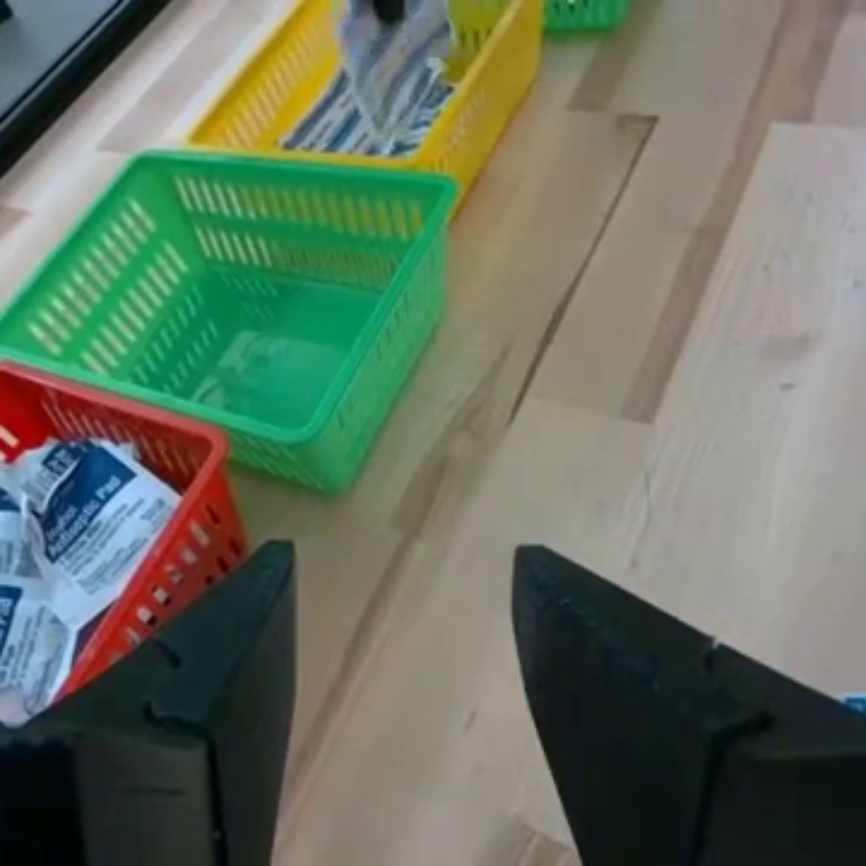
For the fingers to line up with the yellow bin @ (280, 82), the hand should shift 4 centimetres to the left.
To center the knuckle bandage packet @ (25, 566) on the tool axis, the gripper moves 10 centimetres to the left and 6 centimetres down.
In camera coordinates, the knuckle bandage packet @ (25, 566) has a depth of 23 centimetres.
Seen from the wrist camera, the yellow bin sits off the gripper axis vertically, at 9 centimetres up.
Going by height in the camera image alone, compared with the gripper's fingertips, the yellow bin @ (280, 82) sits higher.
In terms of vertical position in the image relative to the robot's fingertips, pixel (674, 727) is further down.
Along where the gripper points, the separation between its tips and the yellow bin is 30 centimetres.
